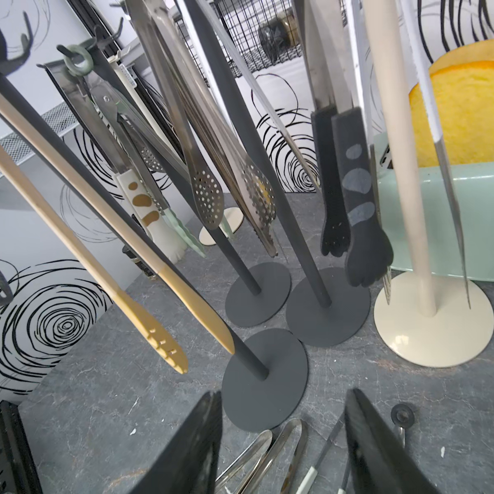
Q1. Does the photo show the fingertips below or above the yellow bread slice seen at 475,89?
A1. below

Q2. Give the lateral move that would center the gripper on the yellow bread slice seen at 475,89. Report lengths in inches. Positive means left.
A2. -7.3

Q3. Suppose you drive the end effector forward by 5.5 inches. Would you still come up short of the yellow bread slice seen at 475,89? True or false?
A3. true

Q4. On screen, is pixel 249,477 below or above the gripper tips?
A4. below

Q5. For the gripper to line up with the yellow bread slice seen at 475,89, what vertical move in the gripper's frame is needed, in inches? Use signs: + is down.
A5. -3.7

